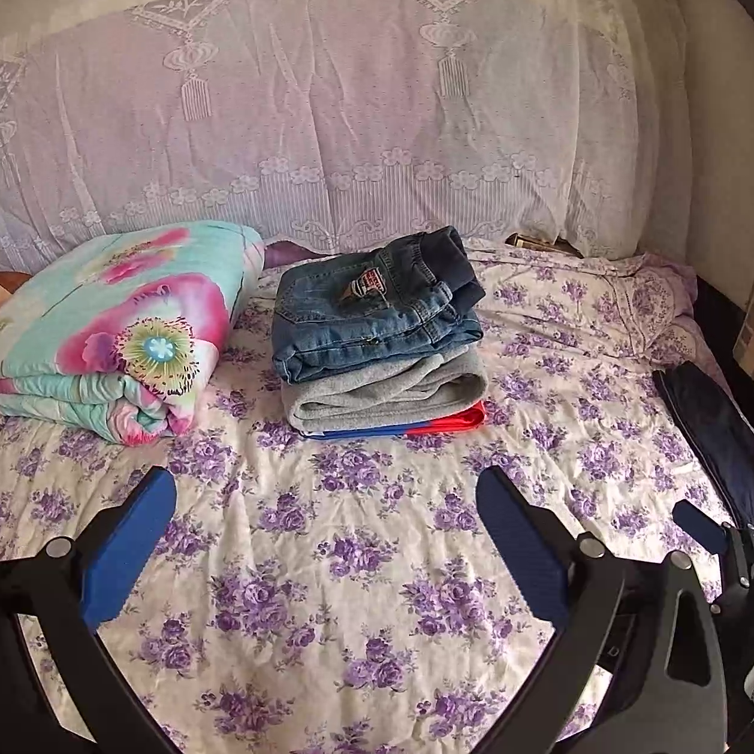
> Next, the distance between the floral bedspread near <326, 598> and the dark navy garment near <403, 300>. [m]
0.284 meters
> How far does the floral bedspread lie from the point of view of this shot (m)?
0.253 meters
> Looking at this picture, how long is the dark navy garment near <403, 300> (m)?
0.221 meters
